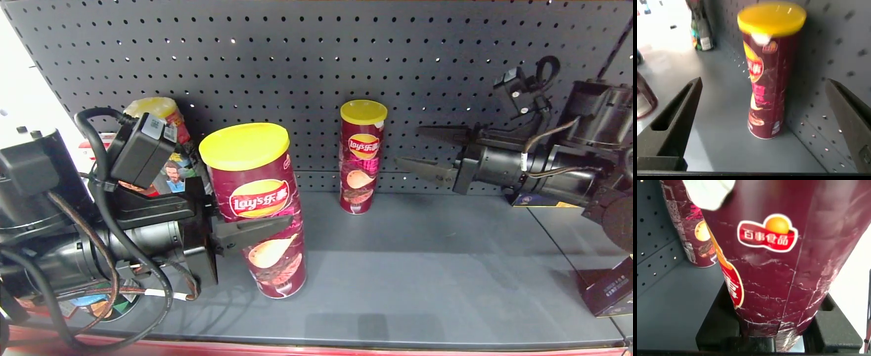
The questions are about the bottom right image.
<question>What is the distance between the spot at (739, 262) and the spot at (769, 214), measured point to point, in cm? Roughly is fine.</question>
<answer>2 centimetres</answer>
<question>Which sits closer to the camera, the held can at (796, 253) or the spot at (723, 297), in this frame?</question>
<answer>the held can at (796, 253)</answer>
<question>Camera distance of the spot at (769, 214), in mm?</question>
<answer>37 millimetres</answer>
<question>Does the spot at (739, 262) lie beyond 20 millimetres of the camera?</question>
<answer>yes</answer>
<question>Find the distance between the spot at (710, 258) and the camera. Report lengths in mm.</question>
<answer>327 millimetres</answer>
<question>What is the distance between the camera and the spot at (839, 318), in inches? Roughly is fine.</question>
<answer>3 inches</answer>
